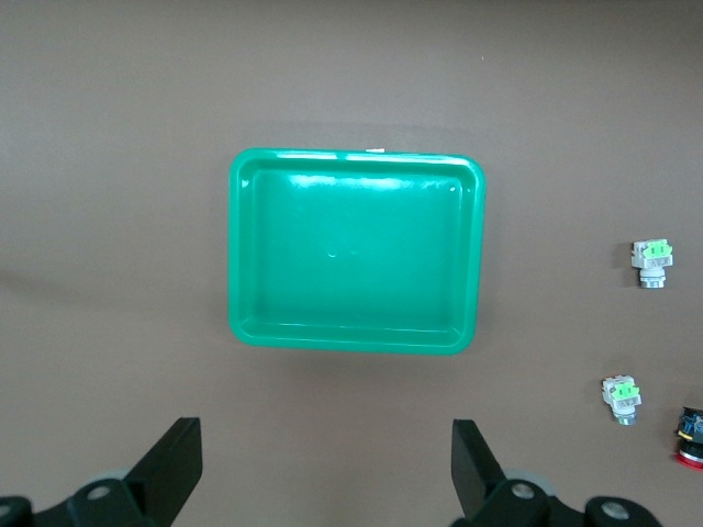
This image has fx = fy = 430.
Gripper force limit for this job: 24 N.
### Distance from the green tray at pixel (355, 160) to pixel (346, 101)? A rough figure will do. Reply in plain English.
Pixel (346, 101) and the green tray at pixel (355, 160) are 8 centimetres apart.

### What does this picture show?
An empty green tray on a plain grey-brown surface, with two small white and green parts and a partly visible black and red part to the right, and two black gripper fingers at the bottom edge.

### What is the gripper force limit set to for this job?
24 N

### 30 centimetres — is the green tray at pixel (355, 160) closer than that to the camera? Write 1 for yes and 0 for no.
0

### Find the depth of pixel (241, 175). A rough figure will do. Reply in plain English.
The camera sees pixel (241, 175) at a depth of 55 centimetres.

